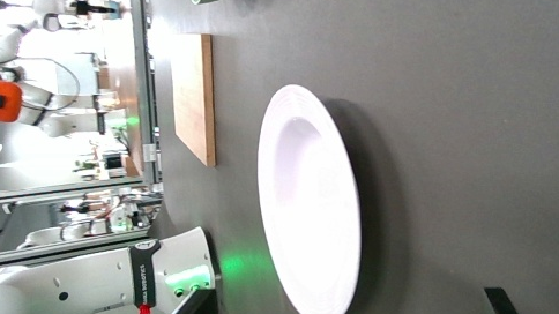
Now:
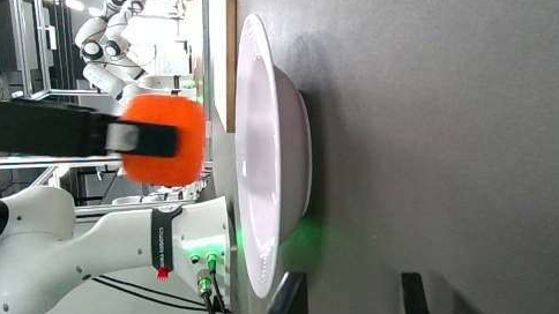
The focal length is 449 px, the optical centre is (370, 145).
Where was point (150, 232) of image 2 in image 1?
[131, 271]
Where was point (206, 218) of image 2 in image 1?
[186, 251]
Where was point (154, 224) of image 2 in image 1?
[134, 263]
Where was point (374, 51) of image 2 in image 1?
[447, 129]
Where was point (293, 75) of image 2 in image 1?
hidden
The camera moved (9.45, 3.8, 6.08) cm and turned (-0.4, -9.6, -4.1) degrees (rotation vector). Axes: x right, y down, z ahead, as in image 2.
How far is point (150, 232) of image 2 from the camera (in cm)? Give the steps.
Match in image 1: (131, 271)
Lens distortion: small
Without the rotation = (131, 271) rotated by (0.4, 9.6, 4.1) degrees = (213, 245)
Disparity in x = 213 - 150 = 63 px
Pixels from centre = 213 - 370 = -157 px
Depth = (focal length * move right - pixels from centre * move ahead) / disparity = (449 * 9.45 - (-157) * 6.08) / 63 = (4243.05 - (-954.56)) / 63 = 5197.61 / 63 = 82.5 cm
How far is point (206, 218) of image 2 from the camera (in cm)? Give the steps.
Match in image 1: (186, 251)
Lens distortion: small
Without the rotation = (186, 251) rotated by (0.4, 9.6, 4.1) degrees = (263, 232)
Disparity in x = 263 - 206 = 57 px
Pixels from centre = 263 - 370 = -107 px
Depth = (focal length * move right - pixels from centre * move ahead) / disparity = (449 * 9.45 - (-107) * 6.08) / 57 = (4243.05 - (-650.56)) / 57 = 4893.61 / 57 = 85.9 cm
